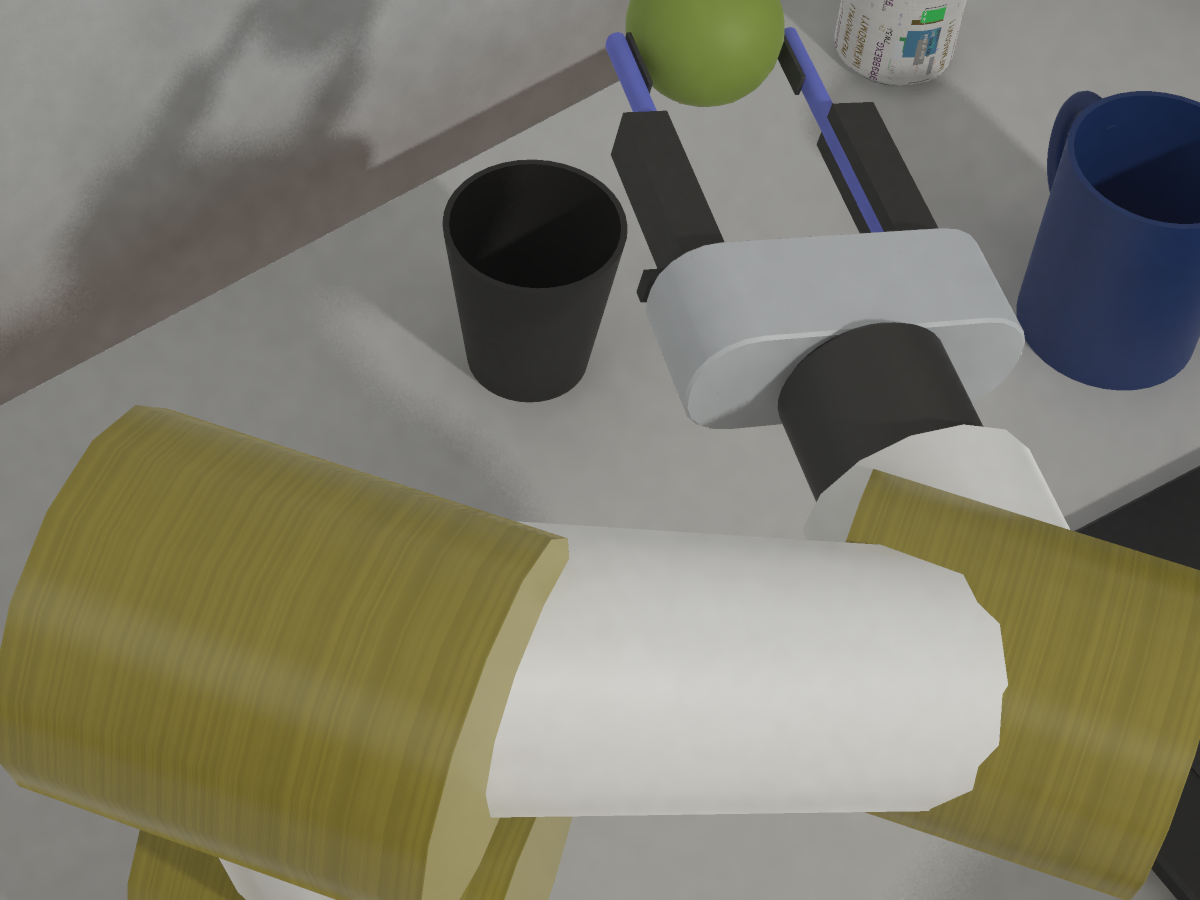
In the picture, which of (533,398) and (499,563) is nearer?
(499,563)

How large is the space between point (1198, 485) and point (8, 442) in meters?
0.55

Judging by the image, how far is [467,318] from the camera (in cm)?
103.1

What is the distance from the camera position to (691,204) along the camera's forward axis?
2.585ft

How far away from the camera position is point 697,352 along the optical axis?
2.428 feet

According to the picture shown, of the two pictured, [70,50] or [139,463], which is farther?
[70,50]

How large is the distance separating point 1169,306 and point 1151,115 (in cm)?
9.5

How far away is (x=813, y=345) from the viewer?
74.5 cm

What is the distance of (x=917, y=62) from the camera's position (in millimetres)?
1204

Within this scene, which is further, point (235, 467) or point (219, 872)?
point (219, 872)

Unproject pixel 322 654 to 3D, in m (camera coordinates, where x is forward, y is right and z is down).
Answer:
(0.519, -0.064, 0.047)

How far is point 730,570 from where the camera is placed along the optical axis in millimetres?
610

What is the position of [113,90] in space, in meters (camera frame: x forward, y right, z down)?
(1.040, -0.226, -0.167)

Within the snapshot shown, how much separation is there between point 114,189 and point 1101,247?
1.544 feet

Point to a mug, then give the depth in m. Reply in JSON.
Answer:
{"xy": [1112, 260], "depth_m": 1.031}

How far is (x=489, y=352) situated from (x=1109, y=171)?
321 millimetres

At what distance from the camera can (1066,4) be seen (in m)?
1.27

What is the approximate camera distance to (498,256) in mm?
1069
